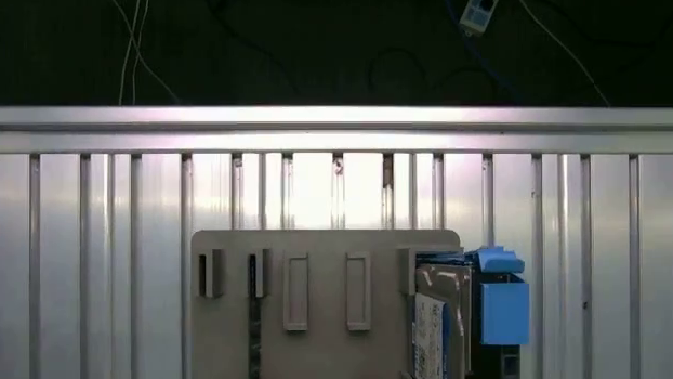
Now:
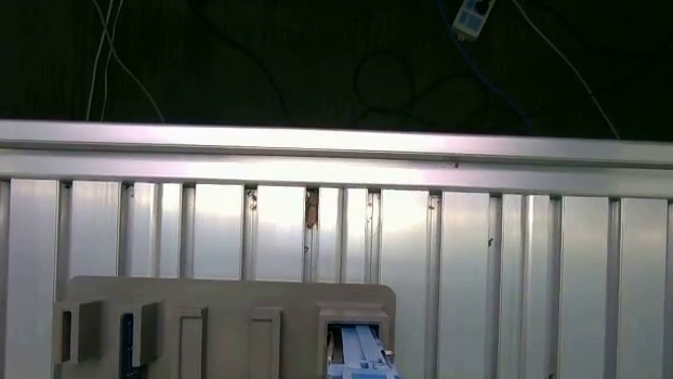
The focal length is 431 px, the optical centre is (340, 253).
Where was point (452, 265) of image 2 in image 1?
[503, 213]
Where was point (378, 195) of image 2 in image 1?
[439, 159]
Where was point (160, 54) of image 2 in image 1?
[185, 57]
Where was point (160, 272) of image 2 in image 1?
[266, 225]
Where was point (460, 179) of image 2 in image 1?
[507, 143]
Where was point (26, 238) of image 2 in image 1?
[155, 202]
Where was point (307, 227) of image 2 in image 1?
[383, 186]
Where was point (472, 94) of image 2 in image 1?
[481, 86]
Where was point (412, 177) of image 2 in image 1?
[468, 142]
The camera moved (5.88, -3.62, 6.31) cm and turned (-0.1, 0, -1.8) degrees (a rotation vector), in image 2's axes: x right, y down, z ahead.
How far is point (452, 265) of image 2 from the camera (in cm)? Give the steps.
Match in image 1: (503, 213)
Lens distortion: small
With the camera's turn undone = (503, 213) rotated by (0.1, 0, 1.8) degrees = (504, 217)
Shift in x = 504 - 452 = 52 px
Pixels from centre = 504 - 340 = 164 px
Depth = (focal length * move right - pixels from centre * move ahead) / shift = (431 * 5.88 - 164 * 6.31) / 52 = (2534.28 - 1034.84) / 52 = 1499.44 / 52 = 28.8 cm
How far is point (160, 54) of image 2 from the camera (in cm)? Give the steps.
Match in image 1: (185, 57)
Lens distortion: small
With the camera's turn undone = (185, 57) rotated by (0.1, 0, 1.8) degrees = (191, 51)
Shift in x = 191 - 160 = 31 px
Pixels from centre = 191 - 340 = -149 px
Depth = (focal length * move right - pixels from centre * move ahead) / shift = (431 * 5.88 - (-149) * 6.31) / 31 = (2534.28 - (-940.19)) / 31 = 3474.47 / 31 = 112.1 cm
